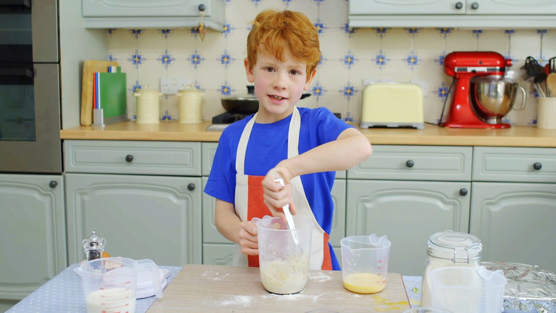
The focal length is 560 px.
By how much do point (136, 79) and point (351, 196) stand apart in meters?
1.28

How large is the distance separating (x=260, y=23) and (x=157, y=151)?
124 centimetres

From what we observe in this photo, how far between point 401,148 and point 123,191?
1133 millimetres

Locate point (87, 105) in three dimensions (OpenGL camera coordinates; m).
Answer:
(-0.83, 0.22, -2.46)

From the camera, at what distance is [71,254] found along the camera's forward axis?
236 centimetres

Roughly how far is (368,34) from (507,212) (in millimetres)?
1035

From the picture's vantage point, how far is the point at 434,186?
218cm

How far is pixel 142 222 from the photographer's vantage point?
2.32 metres

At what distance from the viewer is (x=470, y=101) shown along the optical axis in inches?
99.4

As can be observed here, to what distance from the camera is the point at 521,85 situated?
8.66 ft

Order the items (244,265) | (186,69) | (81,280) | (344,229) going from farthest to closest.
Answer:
(186,69), (344,229), (244,265), (81,280)

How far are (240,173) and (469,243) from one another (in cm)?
58

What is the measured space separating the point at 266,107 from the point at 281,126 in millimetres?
109

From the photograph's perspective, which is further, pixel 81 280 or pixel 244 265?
pixel 244 265

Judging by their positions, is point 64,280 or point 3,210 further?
point 3,210

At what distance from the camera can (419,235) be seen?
222cm

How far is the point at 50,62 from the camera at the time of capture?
7.49 feet

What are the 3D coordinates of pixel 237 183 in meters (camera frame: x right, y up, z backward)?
(-0.09, -0.06, -1.23)

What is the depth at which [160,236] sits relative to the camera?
2316 mm

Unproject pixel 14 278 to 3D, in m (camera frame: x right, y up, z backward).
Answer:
(-1.12, -0.52, -2.40)

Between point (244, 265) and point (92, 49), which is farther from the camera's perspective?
point (92, 49)

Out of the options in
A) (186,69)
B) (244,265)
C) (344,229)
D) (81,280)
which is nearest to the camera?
(81,280)

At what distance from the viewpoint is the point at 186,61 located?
9.07 feet
